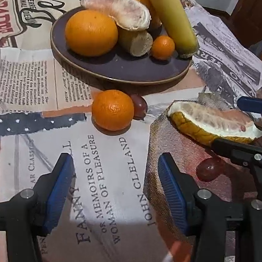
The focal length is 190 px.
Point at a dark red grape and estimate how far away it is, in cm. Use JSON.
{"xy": [139, 105], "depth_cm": 17.8}
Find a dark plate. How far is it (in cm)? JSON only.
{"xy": [116, 71], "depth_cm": 21.5}
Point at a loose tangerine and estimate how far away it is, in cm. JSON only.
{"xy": [112, 110], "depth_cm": 15.4}
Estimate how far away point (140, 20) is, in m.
0.199
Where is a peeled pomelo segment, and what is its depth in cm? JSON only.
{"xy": [119, 11], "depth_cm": 21.1}
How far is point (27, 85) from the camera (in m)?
0.182
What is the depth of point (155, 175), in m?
0.145
